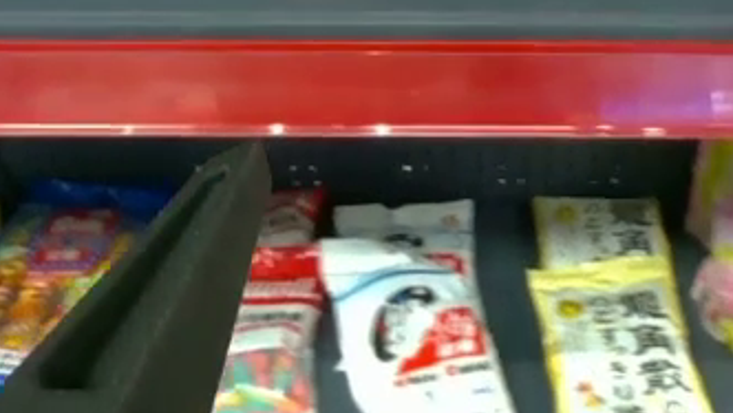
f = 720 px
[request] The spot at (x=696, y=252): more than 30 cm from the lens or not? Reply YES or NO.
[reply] YES
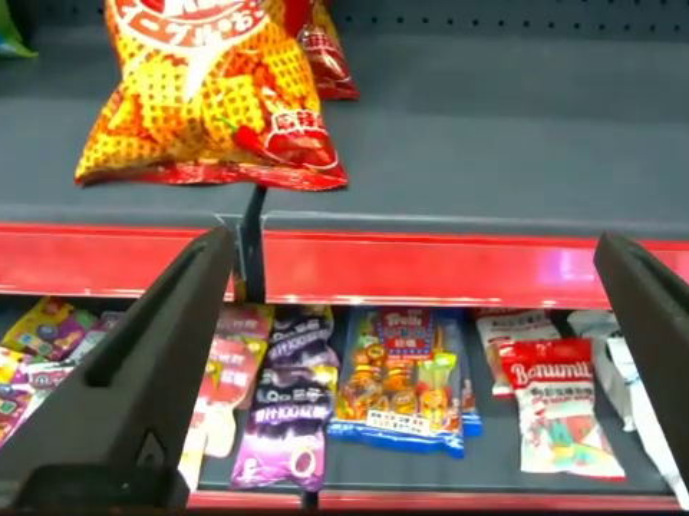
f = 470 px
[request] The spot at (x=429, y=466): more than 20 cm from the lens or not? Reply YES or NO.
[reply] YES
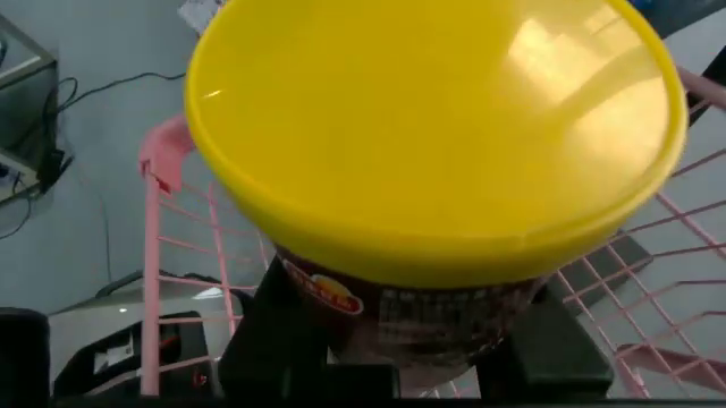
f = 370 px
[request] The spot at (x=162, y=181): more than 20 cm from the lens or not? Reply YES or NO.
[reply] YES
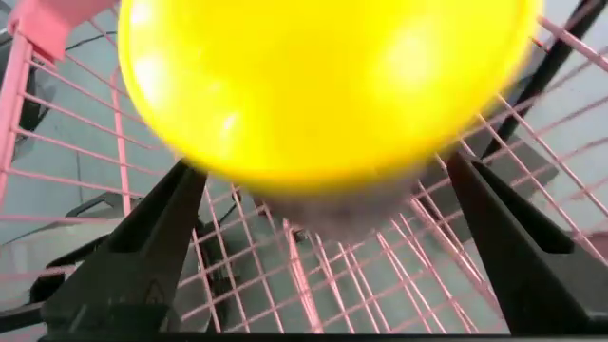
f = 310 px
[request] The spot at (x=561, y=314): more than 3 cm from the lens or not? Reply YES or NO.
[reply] YES
